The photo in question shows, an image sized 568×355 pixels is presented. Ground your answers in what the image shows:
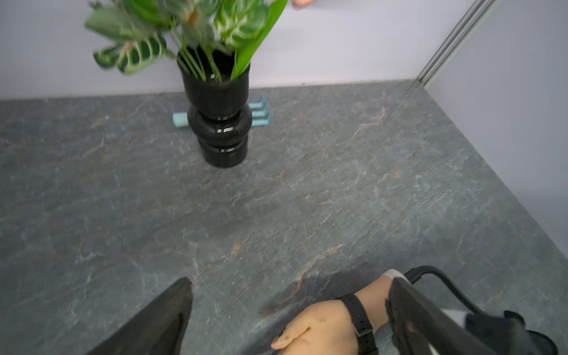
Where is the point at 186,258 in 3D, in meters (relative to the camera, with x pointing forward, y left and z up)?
(0.312, 0.149, -0.116)

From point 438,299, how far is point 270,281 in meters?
0.294

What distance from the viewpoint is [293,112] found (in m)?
0.505

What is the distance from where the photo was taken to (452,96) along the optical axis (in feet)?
2.078

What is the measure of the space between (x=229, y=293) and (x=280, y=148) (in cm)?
27.4

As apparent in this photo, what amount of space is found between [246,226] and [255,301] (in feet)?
0.350

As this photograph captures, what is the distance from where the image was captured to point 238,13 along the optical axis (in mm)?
187

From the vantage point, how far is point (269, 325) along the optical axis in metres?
0.289

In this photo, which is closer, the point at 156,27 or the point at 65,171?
the point at 156,27

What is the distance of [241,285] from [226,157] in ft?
0.661

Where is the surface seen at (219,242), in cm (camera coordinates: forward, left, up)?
(33.0, 10.6, -9.9)

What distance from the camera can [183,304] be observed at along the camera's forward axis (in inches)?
3.73

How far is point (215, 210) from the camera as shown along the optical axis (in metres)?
0.354

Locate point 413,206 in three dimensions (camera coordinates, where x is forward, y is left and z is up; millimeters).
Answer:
(434, -280, -58)

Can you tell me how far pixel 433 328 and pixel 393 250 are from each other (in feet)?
1.178

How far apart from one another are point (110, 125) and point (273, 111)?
0.334 meters

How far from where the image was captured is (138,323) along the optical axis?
0.235 feet

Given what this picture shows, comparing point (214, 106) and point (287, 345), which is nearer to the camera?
point (287, 345)

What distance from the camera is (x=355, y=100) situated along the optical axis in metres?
0.572

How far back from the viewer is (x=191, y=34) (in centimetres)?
19.7

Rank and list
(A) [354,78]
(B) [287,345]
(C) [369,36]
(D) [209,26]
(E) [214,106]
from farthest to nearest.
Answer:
1. (A) [354,78]
2. (C) [369,36]
3. (E) [214,106]
4. (B) [287,345]
5. (D) [209,26]

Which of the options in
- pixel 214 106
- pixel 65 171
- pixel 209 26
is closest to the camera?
pixel 209 26

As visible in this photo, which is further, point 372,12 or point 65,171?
point 372,12
